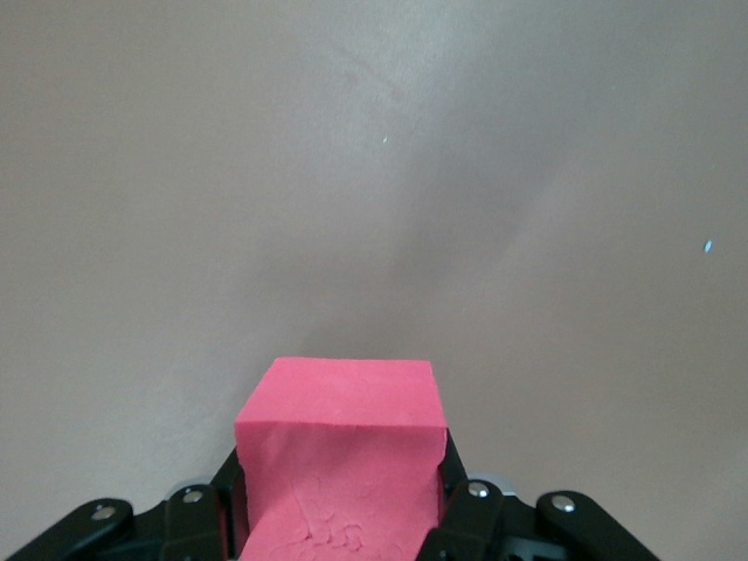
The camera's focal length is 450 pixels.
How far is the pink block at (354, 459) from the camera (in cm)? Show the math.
Actual size ~ 5.7 cm
Endpoints: (240, 459), (442, 459)
Apparent size = 442 - 240 = 202 px
Depth = focal length * actual size / apparent size = 450 * 5.7 / 202 = 12.7 cm
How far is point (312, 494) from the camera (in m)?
0.127
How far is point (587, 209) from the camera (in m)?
0.318
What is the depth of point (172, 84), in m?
0.293
